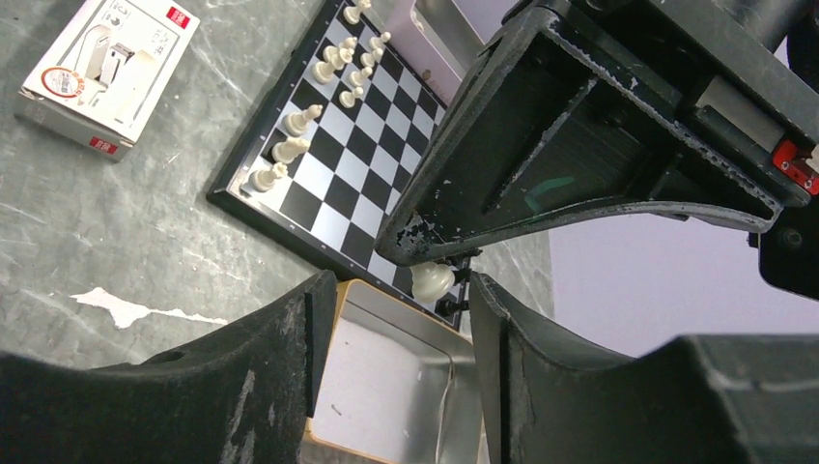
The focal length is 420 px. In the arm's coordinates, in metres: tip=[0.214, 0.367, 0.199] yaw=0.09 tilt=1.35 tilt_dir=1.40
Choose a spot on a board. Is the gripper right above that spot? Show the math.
Board: at (325, 207)
Where the gripper would land: (187, 329)
Offset right in the picture ≈ 0.085 m
Offset up in the picture ≈ 0.109 m
Picture right, in the arm's axes = (cos(yaw), sin(yaw)) = (cos(0.09), sin(0.09)) = (0.996, 0.090)
Picture up, in the arm's axes = (-sin(yaw), cos(yaw)) = (-0.090, 0.996)
Move = offset right × picture right + offset up × picture up = 0.085 × (0.996, 0.090) + 0.109 × (-0.090, 0.996) = (0.075, 0.116) m
Target = tip + move = (0.214, 0.367) + (0.075, 0.116) = (0.289, 0.483) m
Length of the move = √(0.075² + 0.116²) = 0.138 m
Lined up (within 0.02 m)? 0.138 ≥ 0.02, so no
